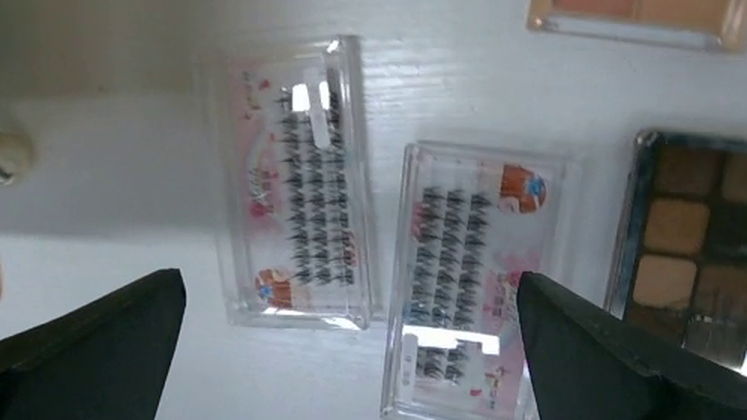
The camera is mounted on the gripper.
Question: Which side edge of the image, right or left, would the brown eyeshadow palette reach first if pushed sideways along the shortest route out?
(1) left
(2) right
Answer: 2

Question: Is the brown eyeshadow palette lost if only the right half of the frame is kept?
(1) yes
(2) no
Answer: 2

